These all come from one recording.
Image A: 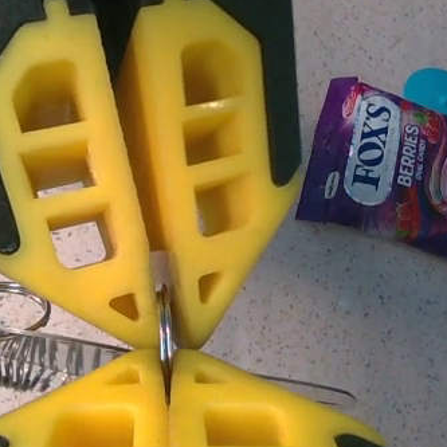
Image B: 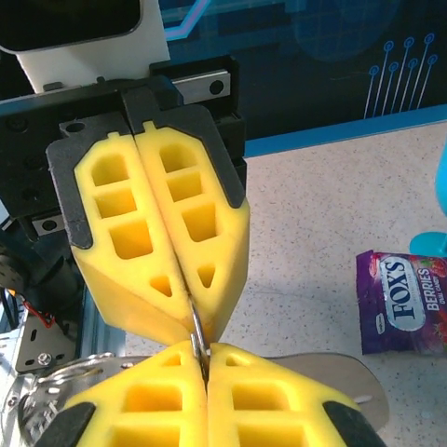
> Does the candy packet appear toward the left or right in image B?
right
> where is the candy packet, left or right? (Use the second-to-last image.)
right
